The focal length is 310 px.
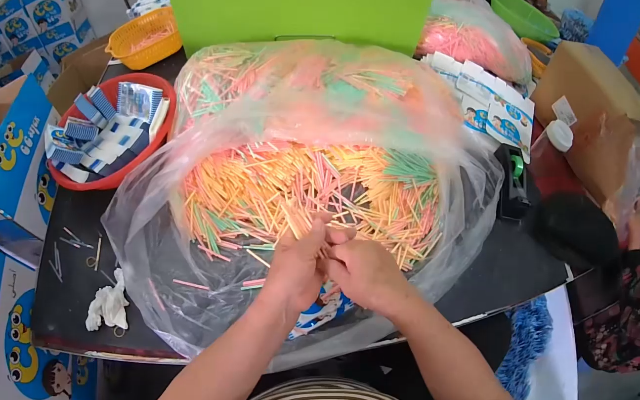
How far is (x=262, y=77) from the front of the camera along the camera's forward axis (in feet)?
1.650

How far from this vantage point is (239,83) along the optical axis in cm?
49.7

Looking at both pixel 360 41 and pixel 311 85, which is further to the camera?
pixel 360 41

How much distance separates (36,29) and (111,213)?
2.018 metres

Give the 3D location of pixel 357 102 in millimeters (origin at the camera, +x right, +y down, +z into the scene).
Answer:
(69, -173, 525)

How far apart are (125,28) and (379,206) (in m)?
0.868

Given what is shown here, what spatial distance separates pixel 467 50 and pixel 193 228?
0.807 m

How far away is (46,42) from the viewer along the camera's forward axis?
1184mm

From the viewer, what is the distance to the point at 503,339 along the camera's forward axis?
45.3cm

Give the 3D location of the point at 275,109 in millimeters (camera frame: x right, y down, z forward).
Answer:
(-72, -149, 484)

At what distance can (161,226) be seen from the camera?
0.461 metres

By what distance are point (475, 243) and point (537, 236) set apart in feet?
0.747

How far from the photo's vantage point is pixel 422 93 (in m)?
0.550

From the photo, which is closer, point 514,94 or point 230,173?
point 230,173

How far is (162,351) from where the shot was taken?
0.381m

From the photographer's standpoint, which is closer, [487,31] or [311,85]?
[311,85]

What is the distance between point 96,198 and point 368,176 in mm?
528

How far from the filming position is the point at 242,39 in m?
0.646

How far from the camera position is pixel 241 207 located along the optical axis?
495mm

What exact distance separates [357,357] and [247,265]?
44.8 cm

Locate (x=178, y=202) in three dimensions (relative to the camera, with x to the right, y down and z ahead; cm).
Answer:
(-23.9, 0.5, 48.0)
